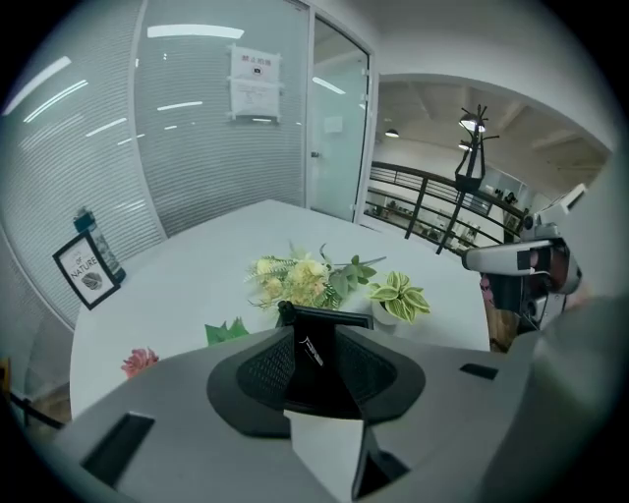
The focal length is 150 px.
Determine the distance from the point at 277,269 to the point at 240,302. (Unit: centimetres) about 10.3 cm
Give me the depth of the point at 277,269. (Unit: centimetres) about 27.5 cm
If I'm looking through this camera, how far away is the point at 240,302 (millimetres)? about 270 mm
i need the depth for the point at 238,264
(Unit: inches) about 14.2 in
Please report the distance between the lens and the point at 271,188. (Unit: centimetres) about 101.7 cm
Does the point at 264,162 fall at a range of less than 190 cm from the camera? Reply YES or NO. YES
